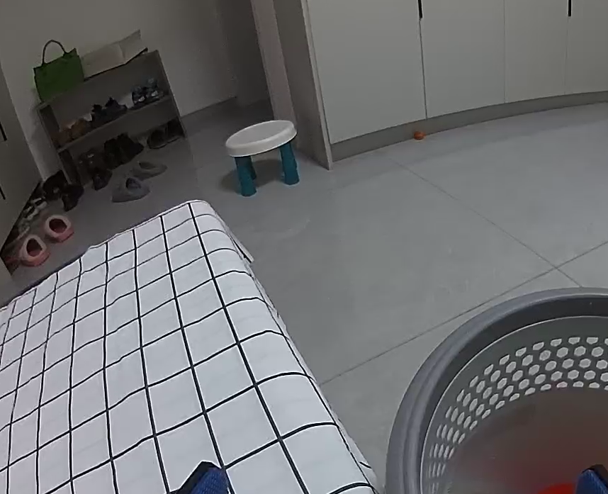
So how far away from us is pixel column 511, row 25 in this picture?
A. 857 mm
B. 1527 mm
B

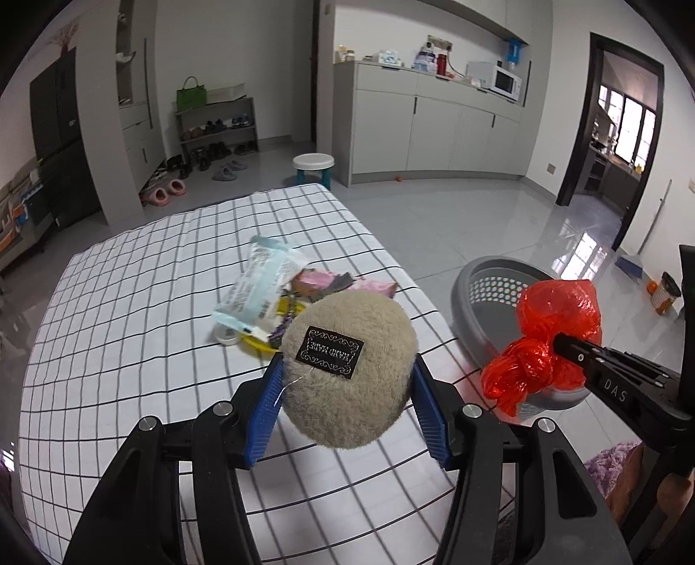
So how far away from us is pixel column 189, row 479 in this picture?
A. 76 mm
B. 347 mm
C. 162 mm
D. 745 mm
C

